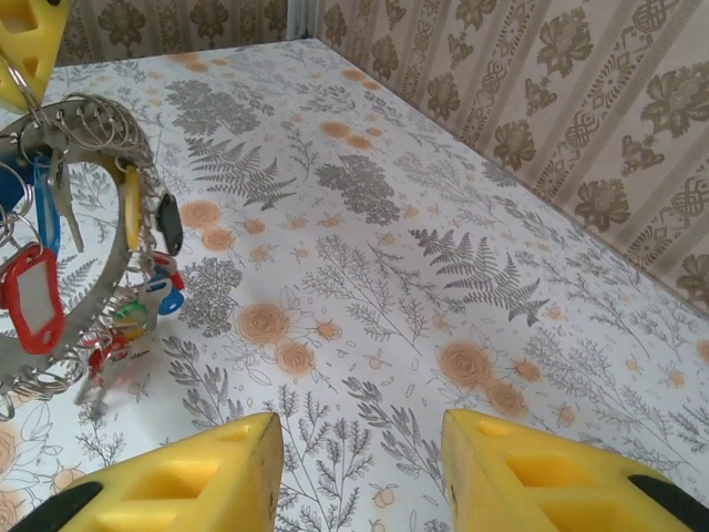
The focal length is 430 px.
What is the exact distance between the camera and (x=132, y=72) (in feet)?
1.964

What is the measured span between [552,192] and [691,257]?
6.88 inches

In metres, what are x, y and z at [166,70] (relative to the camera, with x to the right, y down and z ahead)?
(-0.276, -0.282, 0.620)

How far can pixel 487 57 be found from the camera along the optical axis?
1.908 feet

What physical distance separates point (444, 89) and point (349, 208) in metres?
0.307

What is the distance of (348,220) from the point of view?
46.6 cm

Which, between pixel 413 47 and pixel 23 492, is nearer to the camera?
pixel 23 492

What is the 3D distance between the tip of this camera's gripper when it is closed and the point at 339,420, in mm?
235

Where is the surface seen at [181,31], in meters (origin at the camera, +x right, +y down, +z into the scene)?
(-0.298, -0.395, 0.723)

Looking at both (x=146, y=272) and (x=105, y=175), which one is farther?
(x=105, y=175)

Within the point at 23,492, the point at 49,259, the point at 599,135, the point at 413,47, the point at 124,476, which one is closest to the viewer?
the point at 124,476

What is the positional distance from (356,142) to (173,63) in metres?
0.310

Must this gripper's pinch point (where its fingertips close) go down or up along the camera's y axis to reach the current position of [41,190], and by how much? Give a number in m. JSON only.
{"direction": "up", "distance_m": 0.064}

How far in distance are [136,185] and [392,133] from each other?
1.472 feet

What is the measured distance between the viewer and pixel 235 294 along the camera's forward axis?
375 mm

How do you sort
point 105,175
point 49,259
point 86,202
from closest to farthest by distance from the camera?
1. point 49,259
2. point 86,202
3. point 105,175

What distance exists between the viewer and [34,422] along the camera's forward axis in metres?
0.279

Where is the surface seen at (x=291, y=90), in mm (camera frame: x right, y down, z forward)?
(-98, -261, 642)

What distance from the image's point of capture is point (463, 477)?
0.078 metres

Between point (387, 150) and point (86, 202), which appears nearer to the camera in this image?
point (86, 202)

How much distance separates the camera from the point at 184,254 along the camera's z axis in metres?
0.395

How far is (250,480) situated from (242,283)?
32.7 centimetres

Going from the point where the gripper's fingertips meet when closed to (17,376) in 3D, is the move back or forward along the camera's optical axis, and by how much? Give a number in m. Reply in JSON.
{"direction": "forward", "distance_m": 0.092}

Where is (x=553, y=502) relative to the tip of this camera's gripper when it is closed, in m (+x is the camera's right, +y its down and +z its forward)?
(0.025, -0.004, -0.036)

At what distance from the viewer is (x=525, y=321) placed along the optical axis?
16.14 inches

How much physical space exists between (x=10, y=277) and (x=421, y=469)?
264mm

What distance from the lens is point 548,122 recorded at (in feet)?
1.800
